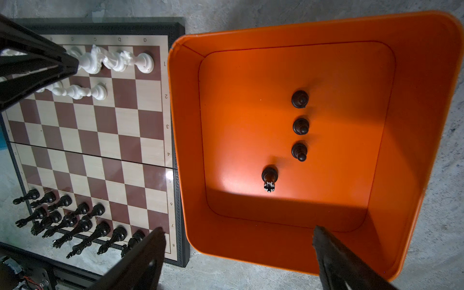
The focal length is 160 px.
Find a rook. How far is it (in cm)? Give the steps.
Location: (270, 176)
Opposite edges: (269, 167), (269, 192)
Apparent size = 192 − 167 = 25 px
Real size ≈ 2.7 cm
Depth = focal length × real size ÷ apparent size = 160 × 2.7 ÷ 25 = 17.3 cm
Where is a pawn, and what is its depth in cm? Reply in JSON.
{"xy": [300, 99], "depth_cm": 15.1}
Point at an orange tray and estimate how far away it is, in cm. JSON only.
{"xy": [413, 125], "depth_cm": 11.8}
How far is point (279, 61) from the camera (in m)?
0.16
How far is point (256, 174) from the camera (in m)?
0.19
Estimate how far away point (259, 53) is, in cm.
15.8
